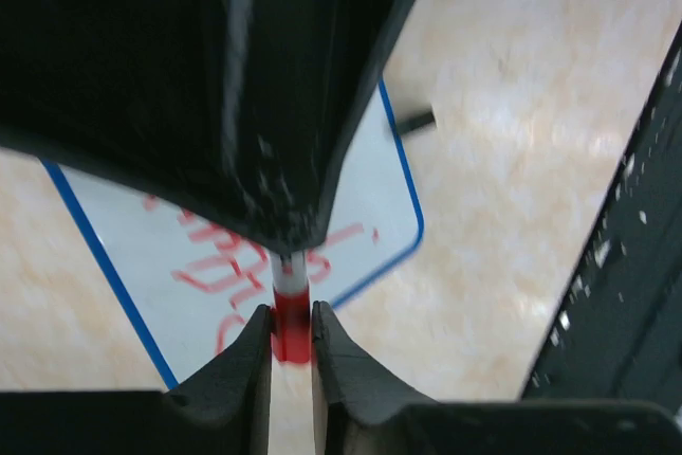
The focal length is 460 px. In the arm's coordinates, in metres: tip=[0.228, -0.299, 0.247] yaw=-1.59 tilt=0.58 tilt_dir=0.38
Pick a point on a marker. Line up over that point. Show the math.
Marker: pixel (291, 341)
Where the gripper would land: (294, 313)
Offset right in the picture ≈ 0.000 m
Offset up in the picture ≈ -0.007 m
Picture right, in the arm's axes = (cos(yaw), sin(yaw)) = (cos(-1.59), sin(-1.59)) = (-0.019, -1.000)
Picture up, in the arm's axes = (-sin(yaw), cos(yaw)) = (1.000, -0.019)
Move = offset right · picture right + offset up · picture up = 0.000 · (-0.019, -1.000) + (-0.007) · (1.000, -0.019) = (-0.007, 0.000) m
Target = tip + move = (0.228, -0.299) + (-0.007, 0.000) = (0.221, -0.299) m
Length of the move = √((-0.007)² + 0.000²) = 0.007 m
Lined up before moving (within 0.02 m)? 0.007 < 0.02, so yes
